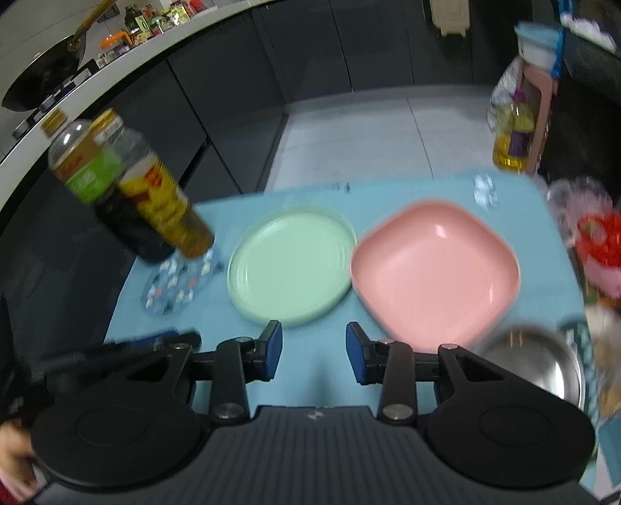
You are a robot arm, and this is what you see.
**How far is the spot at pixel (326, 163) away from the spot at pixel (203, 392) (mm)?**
about 1164 mm

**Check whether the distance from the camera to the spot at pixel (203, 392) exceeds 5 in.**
yes

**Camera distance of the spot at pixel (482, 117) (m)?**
about 1.192 m

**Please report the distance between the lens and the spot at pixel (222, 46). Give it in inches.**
about 32.8 in

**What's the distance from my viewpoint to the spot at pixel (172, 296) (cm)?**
about 33.9 cm

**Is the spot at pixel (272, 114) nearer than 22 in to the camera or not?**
no

